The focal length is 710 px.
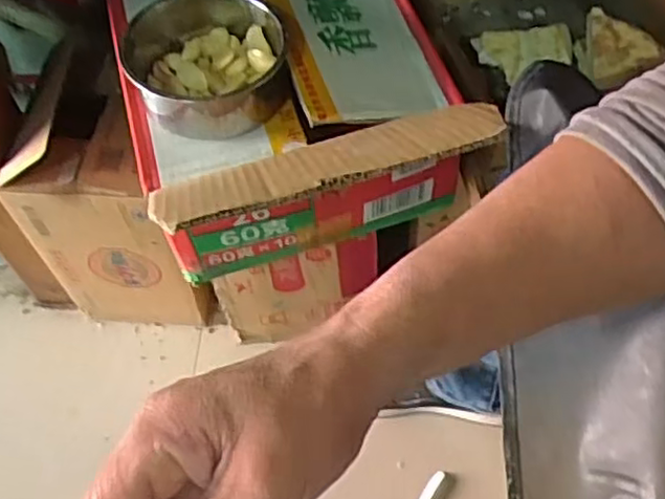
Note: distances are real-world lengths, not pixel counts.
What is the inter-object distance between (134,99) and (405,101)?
211 mm

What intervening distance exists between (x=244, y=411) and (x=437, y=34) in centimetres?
46.7

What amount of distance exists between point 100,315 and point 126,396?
0.387 feet

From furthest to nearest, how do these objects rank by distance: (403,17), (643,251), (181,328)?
(181,328)
(403,17)
(643,251)

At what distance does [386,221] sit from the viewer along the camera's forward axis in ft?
2.102

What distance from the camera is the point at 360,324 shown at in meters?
0.290

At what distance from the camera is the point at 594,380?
421 mm

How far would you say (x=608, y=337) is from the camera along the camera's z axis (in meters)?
0.416

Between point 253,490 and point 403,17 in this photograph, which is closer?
point 253,490

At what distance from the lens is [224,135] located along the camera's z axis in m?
0.564

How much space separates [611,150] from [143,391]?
706 mm

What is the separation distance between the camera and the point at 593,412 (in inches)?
16.47

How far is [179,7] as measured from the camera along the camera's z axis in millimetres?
595

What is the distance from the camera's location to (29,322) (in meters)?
0.953

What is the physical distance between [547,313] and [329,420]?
0.123 metres

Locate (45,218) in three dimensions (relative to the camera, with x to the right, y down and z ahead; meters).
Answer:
(-0.304, -0.033, 0.758)

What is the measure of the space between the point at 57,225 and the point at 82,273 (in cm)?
9.8

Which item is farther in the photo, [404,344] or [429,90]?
[429,90]

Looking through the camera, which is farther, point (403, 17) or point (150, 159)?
point (403, 17)

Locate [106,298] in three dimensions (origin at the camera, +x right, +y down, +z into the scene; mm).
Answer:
(-285, 61, 901)

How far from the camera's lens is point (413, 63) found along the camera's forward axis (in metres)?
0.582

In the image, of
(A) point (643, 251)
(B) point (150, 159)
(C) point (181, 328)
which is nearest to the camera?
(A) point (643, 251)

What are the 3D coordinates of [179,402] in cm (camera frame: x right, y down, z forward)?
(-5.7, 5.7, 26.7)
